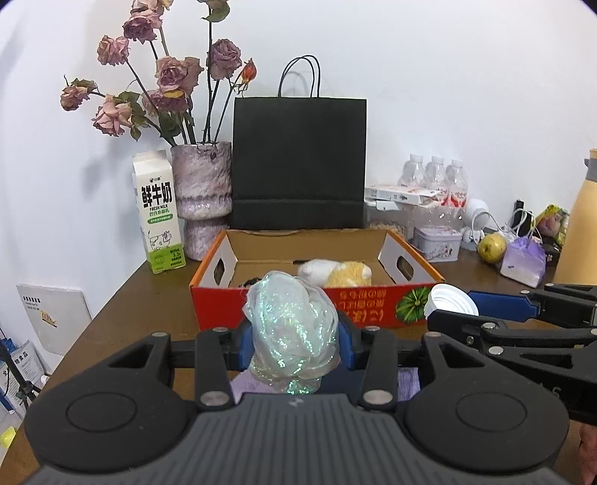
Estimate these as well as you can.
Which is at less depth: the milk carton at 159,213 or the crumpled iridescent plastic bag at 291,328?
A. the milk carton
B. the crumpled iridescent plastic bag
B.
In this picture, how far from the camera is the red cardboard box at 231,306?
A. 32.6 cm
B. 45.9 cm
A.
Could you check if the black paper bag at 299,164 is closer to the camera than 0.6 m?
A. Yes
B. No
A.
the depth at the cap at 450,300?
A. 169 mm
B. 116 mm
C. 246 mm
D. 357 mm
A.
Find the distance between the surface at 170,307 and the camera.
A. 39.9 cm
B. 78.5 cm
A.
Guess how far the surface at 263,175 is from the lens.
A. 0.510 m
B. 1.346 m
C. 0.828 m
A.
